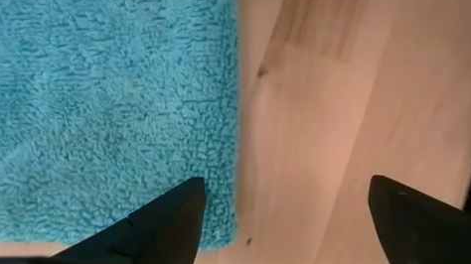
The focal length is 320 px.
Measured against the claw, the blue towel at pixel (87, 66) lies left.
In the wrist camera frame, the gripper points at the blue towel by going up.
